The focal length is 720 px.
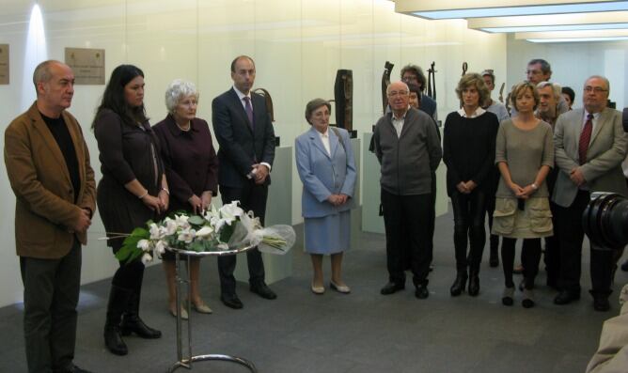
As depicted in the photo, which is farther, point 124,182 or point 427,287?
point 427,287

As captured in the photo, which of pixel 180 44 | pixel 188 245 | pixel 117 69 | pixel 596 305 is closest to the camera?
pixel 188 245

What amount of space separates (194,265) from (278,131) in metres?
3.03

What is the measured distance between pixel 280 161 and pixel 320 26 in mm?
3003

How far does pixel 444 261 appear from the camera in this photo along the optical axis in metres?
6.27

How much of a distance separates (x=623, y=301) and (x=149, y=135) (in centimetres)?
290

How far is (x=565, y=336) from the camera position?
428cm

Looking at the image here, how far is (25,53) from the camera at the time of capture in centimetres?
486

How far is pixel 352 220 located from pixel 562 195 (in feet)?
6.69

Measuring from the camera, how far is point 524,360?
3.89 metres

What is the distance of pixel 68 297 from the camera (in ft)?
11.2

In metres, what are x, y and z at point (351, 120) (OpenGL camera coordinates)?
(0.37, 0.65, -7.12)

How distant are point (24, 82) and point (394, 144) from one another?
2537 millimetres

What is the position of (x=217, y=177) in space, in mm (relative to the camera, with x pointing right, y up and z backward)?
(-642, 63, -4812)

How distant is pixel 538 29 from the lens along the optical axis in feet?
33.1

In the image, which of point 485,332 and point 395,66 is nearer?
point 485,332

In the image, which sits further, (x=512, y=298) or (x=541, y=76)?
(x=541, y=76)

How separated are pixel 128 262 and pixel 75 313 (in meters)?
0.34

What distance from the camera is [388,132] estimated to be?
506cm

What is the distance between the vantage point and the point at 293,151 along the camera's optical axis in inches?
308

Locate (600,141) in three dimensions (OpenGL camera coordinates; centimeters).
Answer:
(187, 29, -471)

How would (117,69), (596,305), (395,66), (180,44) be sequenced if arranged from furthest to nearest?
(395,66), (180,44), (596,305), (117,69)

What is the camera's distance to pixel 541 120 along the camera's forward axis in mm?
4832
